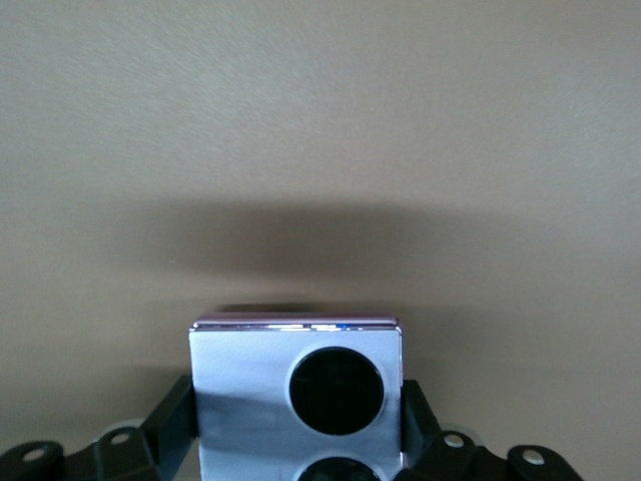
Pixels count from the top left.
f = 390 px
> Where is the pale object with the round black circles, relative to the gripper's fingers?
between the two fingers
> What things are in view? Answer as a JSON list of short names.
["pale phone-like object with round black lenses", "black gripper fingers", "plain beige surface"]
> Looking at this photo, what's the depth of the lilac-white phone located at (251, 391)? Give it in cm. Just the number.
13.4
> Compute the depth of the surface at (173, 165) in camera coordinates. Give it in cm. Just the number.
14.7
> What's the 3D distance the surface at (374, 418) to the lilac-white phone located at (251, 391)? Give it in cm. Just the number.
4.3
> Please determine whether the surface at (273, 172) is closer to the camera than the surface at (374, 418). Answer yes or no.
No.
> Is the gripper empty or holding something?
The gripper is holding something.
